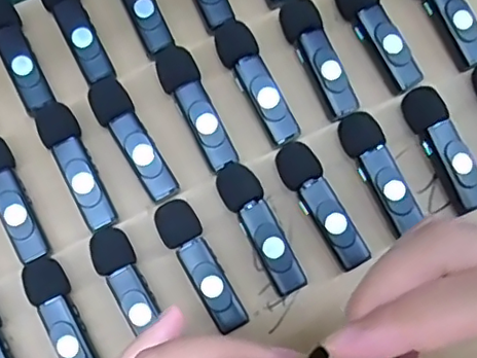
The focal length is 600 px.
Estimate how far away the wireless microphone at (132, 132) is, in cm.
29.1
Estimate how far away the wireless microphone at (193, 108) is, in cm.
29.4
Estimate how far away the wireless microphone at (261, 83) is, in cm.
29.7
